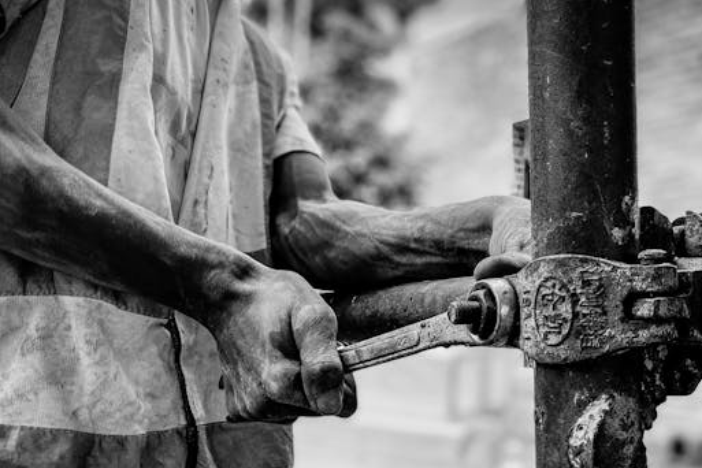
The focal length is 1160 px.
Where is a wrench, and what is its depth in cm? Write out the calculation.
Location: (445, 329)
Endpoints: (342, 363), (516, 304)
Span in pixels = √((516 − 342)² + (363 − 304)²) = 184 px
Real span ≈ 8.3 cm
Depth = focal length × real span / span in pixels = 1160 × 8.3 / 184 = 52.3 cm
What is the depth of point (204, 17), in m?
0.702
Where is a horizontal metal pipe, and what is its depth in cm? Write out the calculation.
Location: (394, 305)
Endpoints: (338, 319), (474, 282)
Span in pixels = √((474 − 338)² + (319 − 282)²) = 141 px
Real span ≈ 7.5 cm
Depth = focal length × real span / span in pixels = 1160 × 7.5 / 141 = 61.7 cm
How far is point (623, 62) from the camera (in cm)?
51.6
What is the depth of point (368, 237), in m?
0.700
